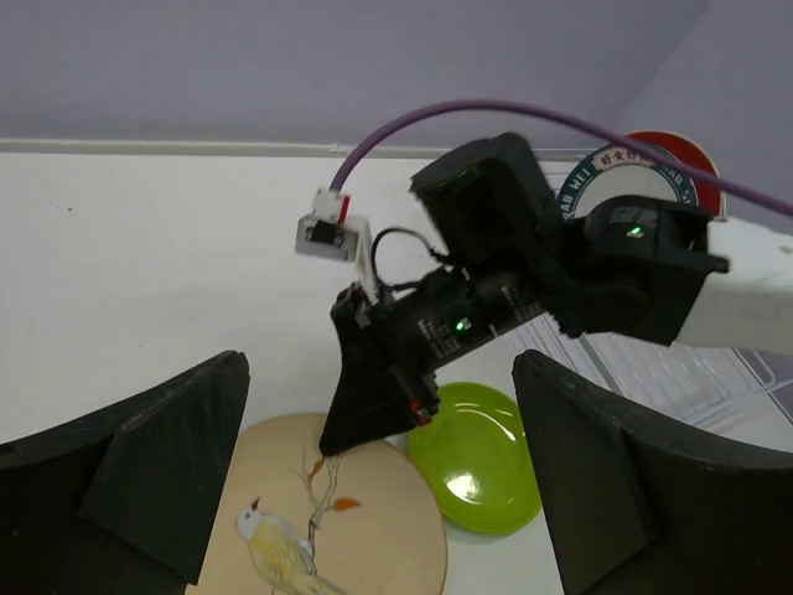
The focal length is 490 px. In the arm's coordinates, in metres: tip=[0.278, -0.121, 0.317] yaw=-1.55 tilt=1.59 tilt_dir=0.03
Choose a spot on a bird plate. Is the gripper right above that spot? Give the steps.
Bird plate: pixel (279, 533)
Where the gripper would land: (274, 565)
Error right in the image ≈ 0.000 m
Error up in the image ≈ 0.021 m
Image right, in the arm's axes = (cos(yaw), sin(yaw)) = (cos(-1.55), sin(-1.55)) = (0.021, -1.000)
Image up, in the arm's axes = (-sin(yaw), cos(yaw)) = (1.000, 0.021)
Move = error right · image right + error up · image up = 0.000 · (0.021, -1.000) + 0.021 · (1.000, 0.021) = (0.021, 0.000) m
Goal = tip + move = (0.278, -0.121) + (0.021, 0.000) = (0.299, -0.121) m
Length of the move = √(0.021² + 0.000²) = 0.021 m
Lined up (within 0.02 m)? 0.021 ≥ 0.02, so no
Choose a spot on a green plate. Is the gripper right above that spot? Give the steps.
Green plate: pixel (468, 453)
Where the gripper would land: (274, 565)
Error right in the image ≈ 0.175 m
Error up in the image ≈ 0.117 m
Image right, in the arm's axes = (cos(yaw), sin(yaw)) = (cos(-1.55), sin(-1.55)) = (0.021, -1.000)
Image up, in the arm's axes = (-sin(yaw), cos(yaw)) = (1.000, 0.021)
Move = error right · image right + error up · image up = 0.175 · (0.021, -1.000) + 0.117 · (1.000, 0.021) = (0.121, -0.173) m
Goal = tip + move = (0.278, -0.121) + (0.121, -0.173) = (0.399, -0.294) m
Length of the move = √(0.121² + (-0.173)²) = 0.211 m
Lined up (within 0.02 m)? 0.211 ≥ 0.02, so no
